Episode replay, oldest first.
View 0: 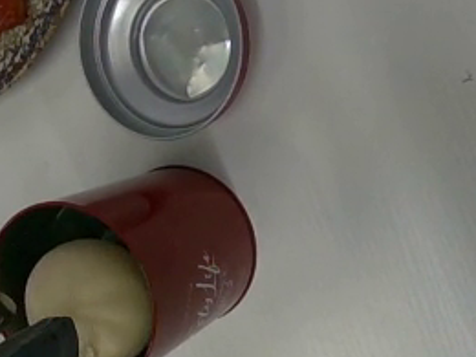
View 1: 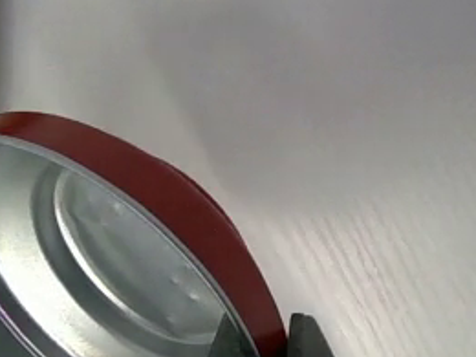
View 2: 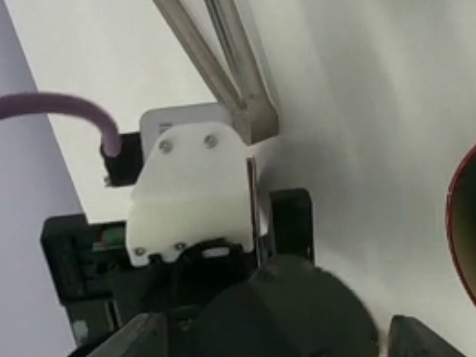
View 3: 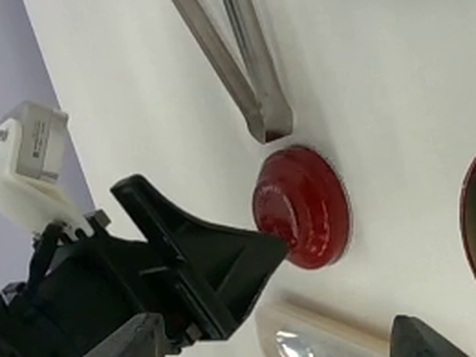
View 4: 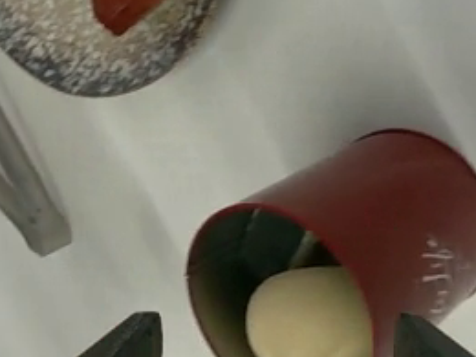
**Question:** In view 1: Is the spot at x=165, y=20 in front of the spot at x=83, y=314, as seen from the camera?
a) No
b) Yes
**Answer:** a

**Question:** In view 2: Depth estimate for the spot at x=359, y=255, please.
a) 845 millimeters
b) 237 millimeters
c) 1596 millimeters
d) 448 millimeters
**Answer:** d

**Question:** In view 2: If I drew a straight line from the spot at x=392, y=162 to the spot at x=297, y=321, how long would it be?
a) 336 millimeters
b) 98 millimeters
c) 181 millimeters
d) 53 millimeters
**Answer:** c

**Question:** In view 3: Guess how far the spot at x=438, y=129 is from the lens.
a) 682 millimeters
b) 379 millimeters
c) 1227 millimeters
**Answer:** b

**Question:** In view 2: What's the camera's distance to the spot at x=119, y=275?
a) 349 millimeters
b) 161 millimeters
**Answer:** a

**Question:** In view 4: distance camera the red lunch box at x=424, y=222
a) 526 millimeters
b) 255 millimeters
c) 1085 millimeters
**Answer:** b

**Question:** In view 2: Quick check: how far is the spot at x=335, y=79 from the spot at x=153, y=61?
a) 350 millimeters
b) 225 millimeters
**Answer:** b

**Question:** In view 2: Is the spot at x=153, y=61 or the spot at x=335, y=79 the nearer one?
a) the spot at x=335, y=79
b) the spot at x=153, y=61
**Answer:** a

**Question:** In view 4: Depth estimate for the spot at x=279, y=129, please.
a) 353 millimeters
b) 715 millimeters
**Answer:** a

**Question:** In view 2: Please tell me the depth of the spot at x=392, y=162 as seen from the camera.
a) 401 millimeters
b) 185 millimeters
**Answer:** a

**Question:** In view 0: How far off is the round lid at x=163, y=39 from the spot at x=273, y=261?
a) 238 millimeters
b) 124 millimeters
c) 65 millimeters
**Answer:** b

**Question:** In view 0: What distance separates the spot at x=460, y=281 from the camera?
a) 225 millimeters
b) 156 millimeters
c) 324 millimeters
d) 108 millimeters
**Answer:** c

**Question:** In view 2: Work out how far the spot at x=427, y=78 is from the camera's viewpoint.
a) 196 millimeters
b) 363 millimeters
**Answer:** b

